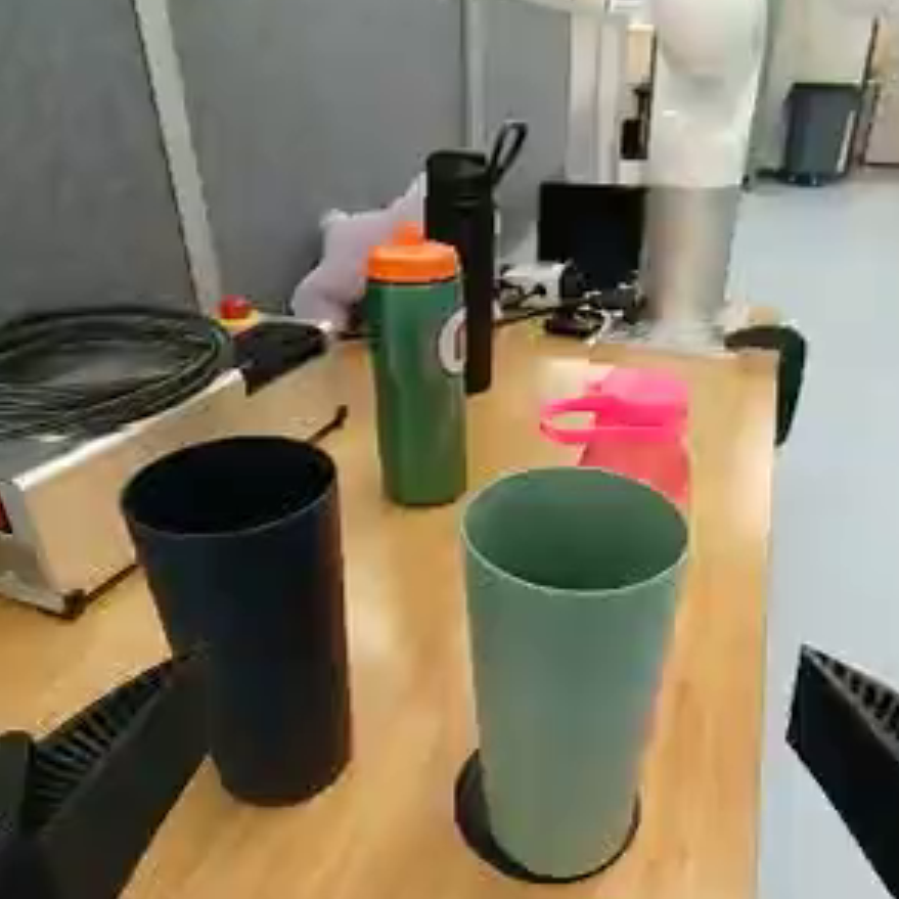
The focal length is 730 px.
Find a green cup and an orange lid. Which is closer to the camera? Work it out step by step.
Green cup: pixel (578, 550), depth ≈ 32.9 cm
Orange lid: pixel (406, 259), depth ≈ 52.0 cm
Depths: 32.9 < 52.0
Answer: green cup
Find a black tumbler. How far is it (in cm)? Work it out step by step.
Location: (271, 719)
Edges: (211, 442), (333, 780)
Span in the image = √((333 - 211)² + (780 - 442)²) = 359 px
Physical span ≈ 17.5 cm
Depth = focal length × physical span / span in the image = 730 × 17.5 / 359 = 35.6 cm
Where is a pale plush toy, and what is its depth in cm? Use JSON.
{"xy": [326, 283], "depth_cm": 97.5}
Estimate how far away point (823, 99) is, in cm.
689.5
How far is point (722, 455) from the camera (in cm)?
69.6
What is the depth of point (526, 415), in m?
0.776
